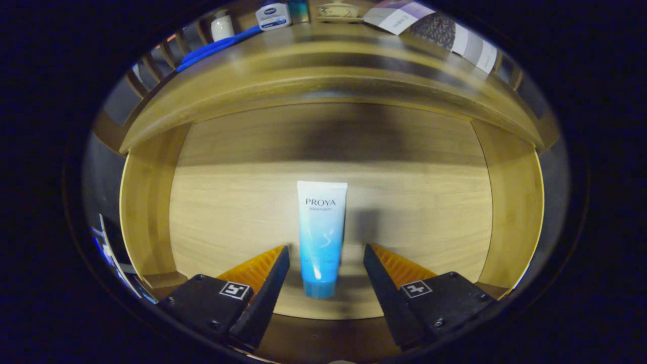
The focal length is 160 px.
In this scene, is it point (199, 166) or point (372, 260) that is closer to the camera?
point (372, 260)

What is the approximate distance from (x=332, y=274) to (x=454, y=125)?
9.50 inches

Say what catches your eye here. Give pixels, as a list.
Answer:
- open drawer (151, 202)

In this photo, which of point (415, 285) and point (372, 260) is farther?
point (372, 260)

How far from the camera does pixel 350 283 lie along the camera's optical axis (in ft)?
0.414

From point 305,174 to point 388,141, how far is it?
0.296 ft

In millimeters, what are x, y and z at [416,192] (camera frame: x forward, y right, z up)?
(136, 82, -9)

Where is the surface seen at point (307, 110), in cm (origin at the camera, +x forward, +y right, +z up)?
(16.6, -2.3, 9.6)

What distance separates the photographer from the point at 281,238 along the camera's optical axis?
0.140 meters

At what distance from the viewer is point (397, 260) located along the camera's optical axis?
101 mm

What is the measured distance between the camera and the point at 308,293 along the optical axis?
11.5 centimetres

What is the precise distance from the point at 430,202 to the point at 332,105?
0.513 ft

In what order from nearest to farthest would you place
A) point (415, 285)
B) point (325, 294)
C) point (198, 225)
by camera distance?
point (415, 285) → point (325, 294) → point (198, 225)

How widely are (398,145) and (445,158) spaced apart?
5.9 cm

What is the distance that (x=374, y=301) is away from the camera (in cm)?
12.0

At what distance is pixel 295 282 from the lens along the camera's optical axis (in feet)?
0.429

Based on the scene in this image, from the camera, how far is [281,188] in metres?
0.149

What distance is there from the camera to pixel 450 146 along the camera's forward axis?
14.4 cm
